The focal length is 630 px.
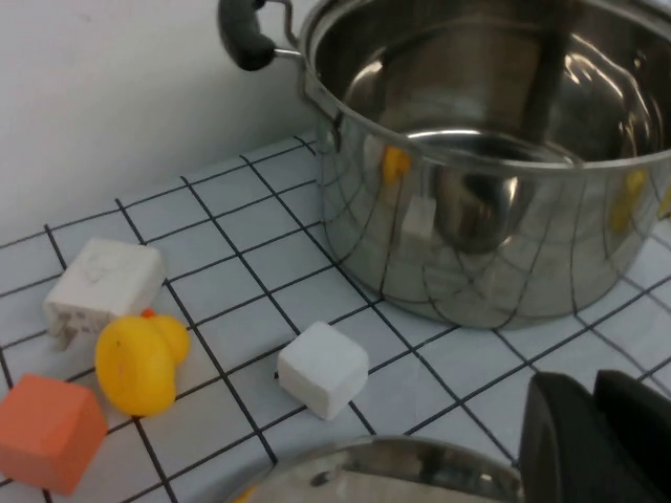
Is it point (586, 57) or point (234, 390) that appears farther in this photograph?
point (586, 57)

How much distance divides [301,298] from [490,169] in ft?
0.546

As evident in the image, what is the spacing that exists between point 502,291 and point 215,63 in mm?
267

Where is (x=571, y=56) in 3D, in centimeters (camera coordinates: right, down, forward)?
(17.5, -14.9, 46.4)

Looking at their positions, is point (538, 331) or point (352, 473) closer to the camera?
point (352, 473)

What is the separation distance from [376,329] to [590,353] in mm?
129

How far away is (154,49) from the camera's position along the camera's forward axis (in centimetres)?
43.4

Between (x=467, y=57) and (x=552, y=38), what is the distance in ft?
0.201

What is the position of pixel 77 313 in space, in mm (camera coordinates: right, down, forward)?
(-148, 31, 370)

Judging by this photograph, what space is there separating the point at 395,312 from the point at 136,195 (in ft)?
0.748

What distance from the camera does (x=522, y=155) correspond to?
50.7cm

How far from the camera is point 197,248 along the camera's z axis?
0.455m

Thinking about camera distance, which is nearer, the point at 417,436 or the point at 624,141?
the point at 417,436

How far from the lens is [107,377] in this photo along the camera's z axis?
0.335m

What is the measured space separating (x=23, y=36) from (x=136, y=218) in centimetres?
14.6

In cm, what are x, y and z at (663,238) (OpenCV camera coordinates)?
(24.1, -1.6, 46.4)

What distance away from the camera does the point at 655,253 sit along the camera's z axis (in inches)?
17.83

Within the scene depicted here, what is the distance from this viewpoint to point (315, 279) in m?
0.432

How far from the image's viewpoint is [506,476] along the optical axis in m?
0.299

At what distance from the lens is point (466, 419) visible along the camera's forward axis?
1.137 ft

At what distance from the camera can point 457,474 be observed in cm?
30.6
